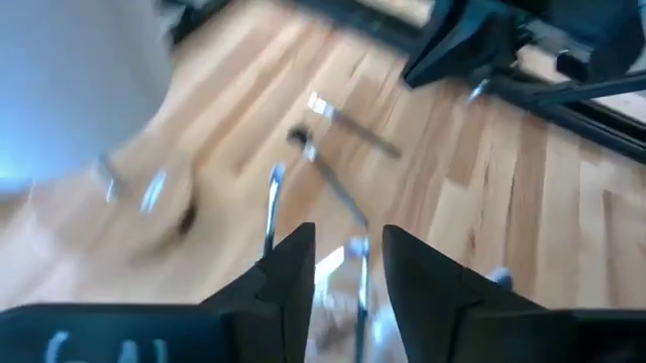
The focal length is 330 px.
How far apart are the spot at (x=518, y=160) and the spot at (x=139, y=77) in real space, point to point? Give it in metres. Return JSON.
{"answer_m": 0.446}
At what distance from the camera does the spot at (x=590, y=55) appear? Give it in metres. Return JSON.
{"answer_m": 0.193}
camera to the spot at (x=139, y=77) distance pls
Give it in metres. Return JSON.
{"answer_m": 0.173}
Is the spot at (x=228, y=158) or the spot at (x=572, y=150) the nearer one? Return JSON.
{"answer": "spot at (x=228, y=158)"}
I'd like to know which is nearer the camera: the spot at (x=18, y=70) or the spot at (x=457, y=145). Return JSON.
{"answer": "spot at (x=18, y=70)"}
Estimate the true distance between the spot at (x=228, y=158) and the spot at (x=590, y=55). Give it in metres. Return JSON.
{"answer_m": 0.325}
